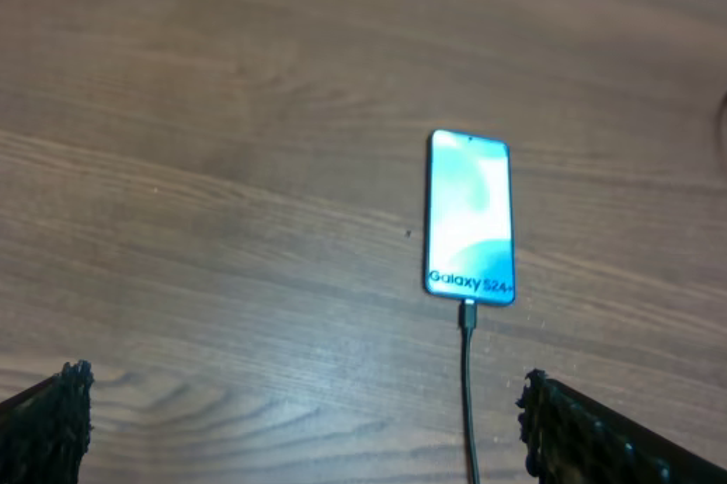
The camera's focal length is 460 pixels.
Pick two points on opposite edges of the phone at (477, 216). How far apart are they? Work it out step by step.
Actual span ≈ 7.5 cm
Edge pixels: (426, 215), (510, 218)
Apparent span = √((510 - 426)² + (218 - 215)²) = 84 px
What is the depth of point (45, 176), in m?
0.354
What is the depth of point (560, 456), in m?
0.088
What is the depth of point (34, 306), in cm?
31.4
